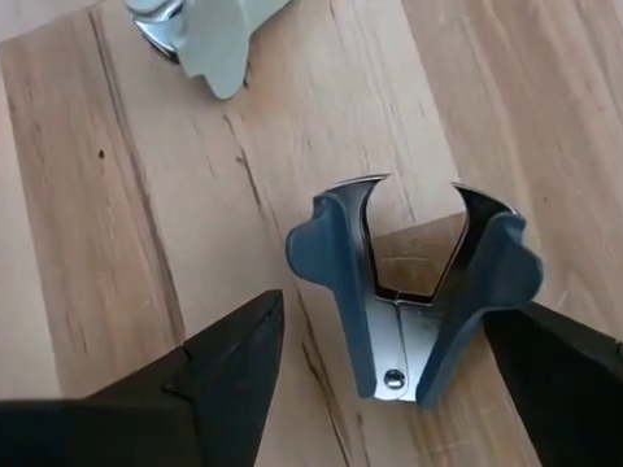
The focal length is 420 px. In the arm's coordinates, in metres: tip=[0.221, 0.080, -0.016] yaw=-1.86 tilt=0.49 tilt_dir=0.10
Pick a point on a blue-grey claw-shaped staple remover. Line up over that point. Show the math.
Blue-grey claw-shaped staple remover: at (410, 330)
Where the gripper would land: (394, 305)
Gap right in the image ≈ 0.005 m
Gap up in the image ≈ -0.005 m
Image right, in the arm's axes = (cos(yaw), sin(yaw)) = (cos(-1.86), sin(-1.86)) = (-0.285, -0.958)
Image up, in the arm's axes = (-sin(yaw), cos(yaw)) = (0.958, -0.285)
Move = gap right × image right + gap up × image up = 0.005 × (-0.285, -0.958) + (-0.005) × (0.958, -0.285) = (-0.006, -0.003) m
Target = tip + move = (0.221, 0.080) + (-0.006, -0.003) = (0.215, 0.077) m
Distance to move = √((-0.006)² + (-0.003)²) = 0.007 m
Already lined up (within 0.02 m)? 0.007 < 0.02, so yes
